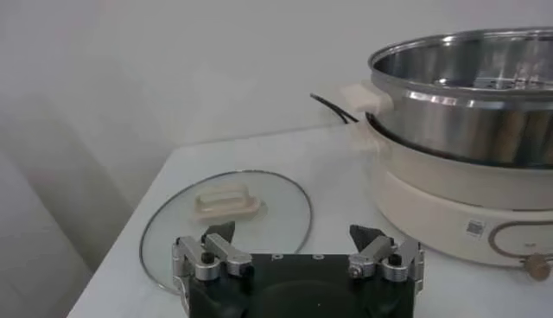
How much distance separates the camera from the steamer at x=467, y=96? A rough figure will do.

24 centimetres

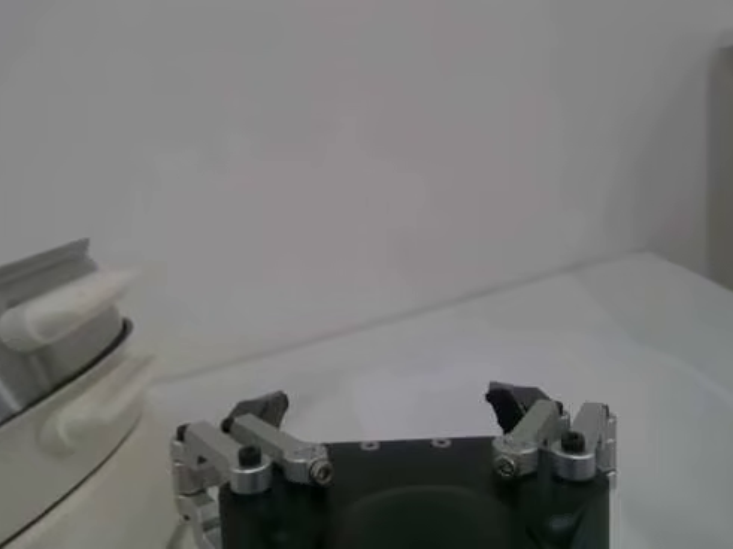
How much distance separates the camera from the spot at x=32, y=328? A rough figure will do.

26 centimetres

